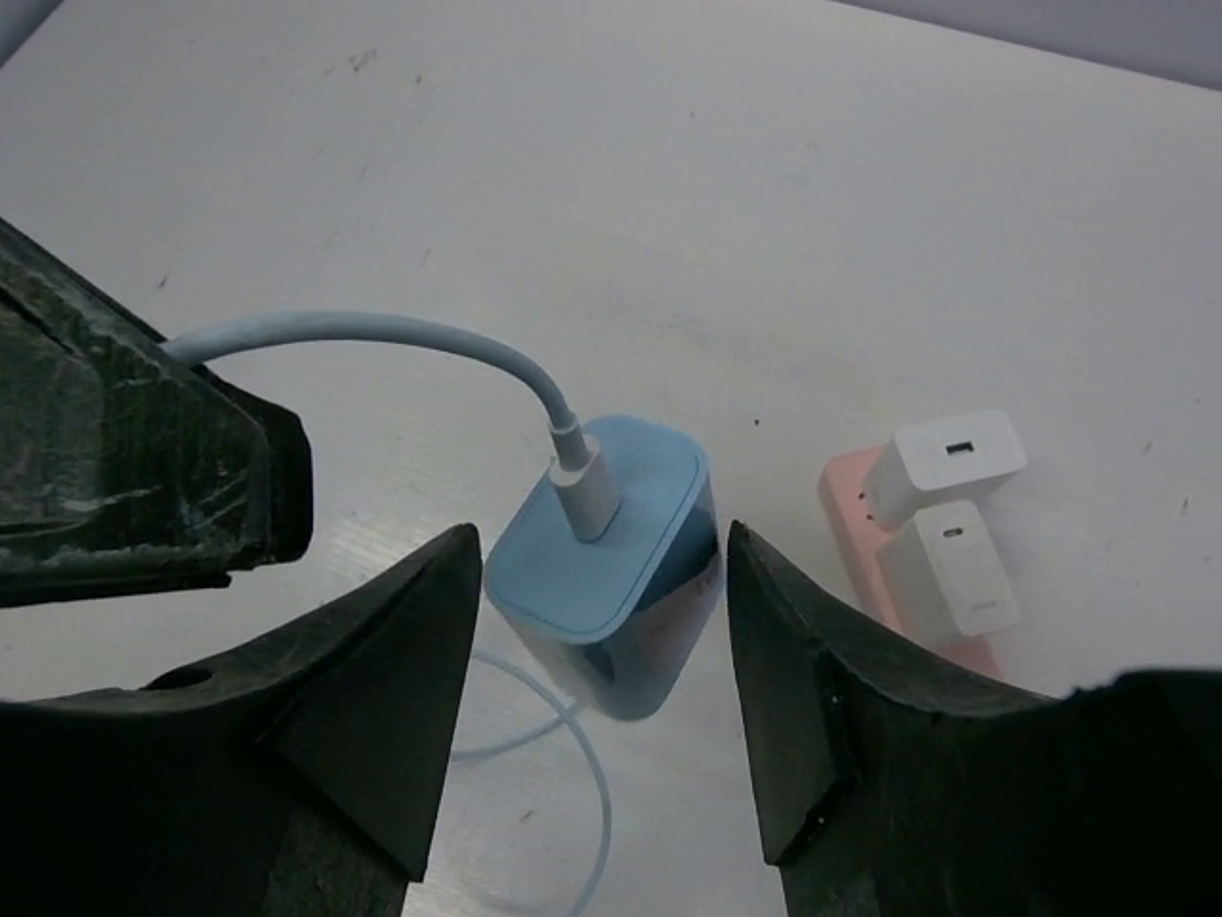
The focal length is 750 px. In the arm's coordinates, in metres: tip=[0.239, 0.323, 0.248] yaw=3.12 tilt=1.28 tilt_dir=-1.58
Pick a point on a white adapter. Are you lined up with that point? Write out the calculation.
White adapter: pixel (944, 459)
Going straight down, the gripper lands at: (599, 548)
Offset right in the image ~ 0.137 m
Offset up in the image ~ 0.087 m
Image right, in the arm's axes = (cos(yaw), sin(yaw)) = (cos(3.12), sin(3.12)) = (-1.000, 0.022)
Image up, in the arm's axes = (-sin(yaw), cos(yaw)) = (-0.022, -1.000)
Move = offset right * image right + offset up * image up = 0.137 * (-1.000, 0.022) + 0.087 * (-0.022, -1.000) = (-0.139, -0.084) m
Goal = tip + move = (0.239, 0.323) + (-0.139, -0.084) = (0.100, 0.239) m
Length of the move = sqrt((-0.139)**2 + (-0.084)**2) = 0.162 m
Lined up (within 0.02 m)? 0.162 >= 0.02, so no
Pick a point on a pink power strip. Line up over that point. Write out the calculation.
Pink power strip: pixel (842, 482)
Going straight down, the gripper lands at: (599, 548)
Offset right in the image ~ 0.106 m
Offset up in the image ~ 0.098 m
Image right, in the arm's axes = (cos(yaw), sin(yaw)) = (cos(3.12), sin(3.12)) = (-1.000, 0.022)
Image up, in the arm's axes = (-sin(yaw), cos(yaw)) = (-0.022, -1.000)
Move = offset right * image right + offset up * image up = 0.106 * (-1.000, 0.022) + 0.098 * (-0.022, -1.000) = (-0.108, -0.096) m
Goal = tip + move = (0.239, 0.323) + (-0.108, -0.096) = (0.131, 0.227) m
Length of the move = sqrt((-0.108)**2 + (-0.096)**2) = 0.144 m
Already lined up (within 0.02 m)? 0.144 >= 0.02, so no
